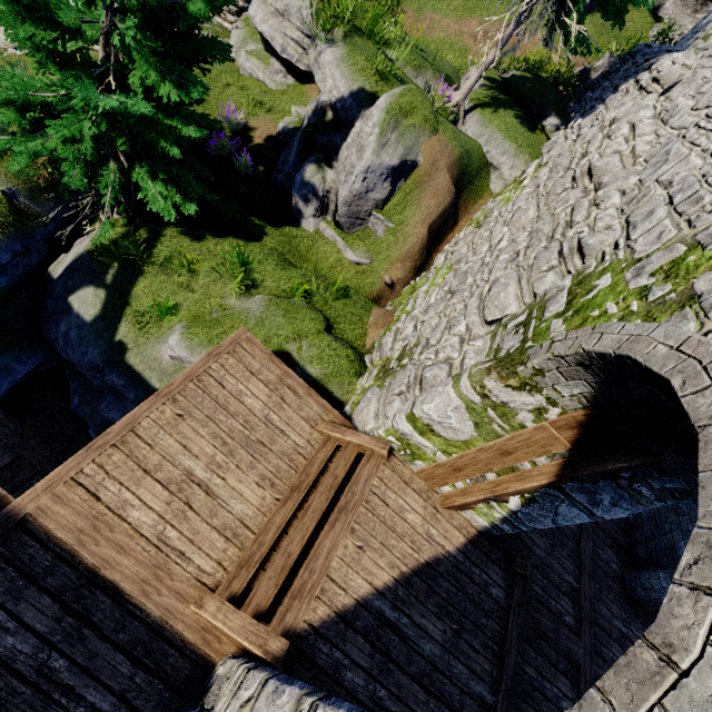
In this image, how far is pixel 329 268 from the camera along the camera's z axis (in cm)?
884

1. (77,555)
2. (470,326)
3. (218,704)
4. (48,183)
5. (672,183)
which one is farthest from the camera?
(48,183)

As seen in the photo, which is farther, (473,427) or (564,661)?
(564,661)

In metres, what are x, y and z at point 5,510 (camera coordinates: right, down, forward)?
(-3.18, 1.39, 3.22)

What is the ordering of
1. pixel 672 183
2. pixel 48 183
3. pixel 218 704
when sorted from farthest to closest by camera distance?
pixel 48 183 → pixel 672 183 → pixel 218 704

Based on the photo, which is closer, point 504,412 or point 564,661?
point 504,412

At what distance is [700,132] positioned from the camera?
14.7 ft

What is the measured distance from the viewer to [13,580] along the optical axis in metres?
3.07

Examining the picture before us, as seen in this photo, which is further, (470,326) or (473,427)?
(470,326)

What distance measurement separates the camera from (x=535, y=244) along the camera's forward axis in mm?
5574

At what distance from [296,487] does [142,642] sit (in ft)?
6.63

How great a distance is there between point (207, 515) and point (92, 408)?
570cm

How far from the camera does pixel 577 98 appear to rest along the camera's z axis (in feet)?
41.3

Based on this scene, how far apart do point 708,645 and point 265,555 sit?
13.1 feet

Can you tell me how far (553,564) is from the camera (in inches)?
260

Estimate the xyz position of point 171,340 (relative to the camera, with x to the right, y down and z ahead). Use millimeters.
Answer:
(-3445, -281, 6660)

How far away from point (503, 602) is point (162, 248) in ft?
28.4

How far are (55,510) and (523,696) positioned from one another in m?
6.43

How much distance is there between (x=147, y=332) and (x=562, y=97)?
562 inches

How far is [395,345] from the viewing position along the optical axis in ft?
22.6

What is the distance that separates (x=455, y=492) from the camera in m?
4.98

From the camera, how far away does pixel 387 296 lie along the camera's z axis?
28.9ft

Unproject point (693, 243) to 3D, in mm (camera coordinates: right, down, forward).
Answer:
(2779, -929, 2930)
